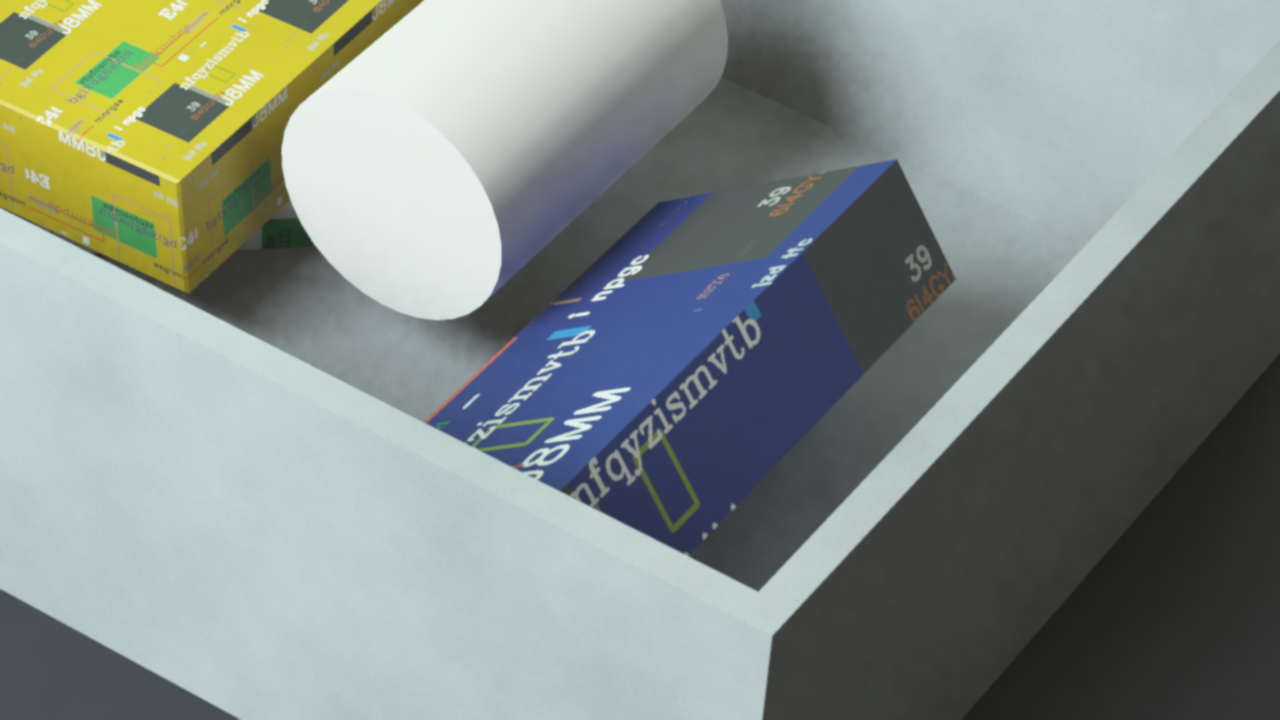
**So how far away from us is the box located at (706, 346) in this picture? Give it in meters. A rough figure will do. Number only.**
1.2

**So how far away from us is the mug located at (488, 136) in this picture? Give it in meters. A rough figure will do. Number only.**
1.2

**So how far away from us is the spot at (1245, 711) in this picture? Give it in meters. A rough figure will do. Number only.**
1.2

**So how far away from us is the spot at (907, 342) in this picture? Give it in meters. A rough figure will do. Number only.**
1.3

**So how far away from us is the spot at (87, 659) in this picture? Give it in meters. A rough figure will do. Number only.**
1.2

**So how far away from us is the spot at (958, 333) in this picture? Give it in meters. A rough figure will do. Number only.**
1.3

